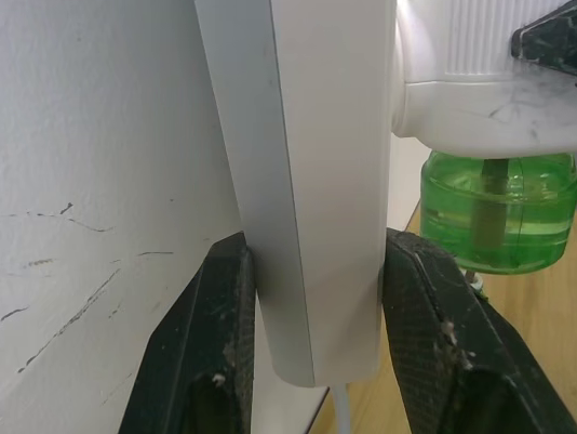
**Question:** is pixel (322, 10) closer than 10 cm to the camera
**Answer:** yep

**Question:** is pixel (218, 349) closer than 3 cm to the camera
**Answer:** nope

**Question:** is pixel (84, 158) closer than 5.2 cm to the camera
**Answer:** nope

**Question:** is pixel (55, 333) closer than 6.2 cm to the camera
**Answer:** nope

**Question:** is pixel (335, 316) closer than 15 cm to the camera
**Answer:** yep

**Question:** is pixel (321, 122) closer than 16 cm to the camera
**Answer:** yep

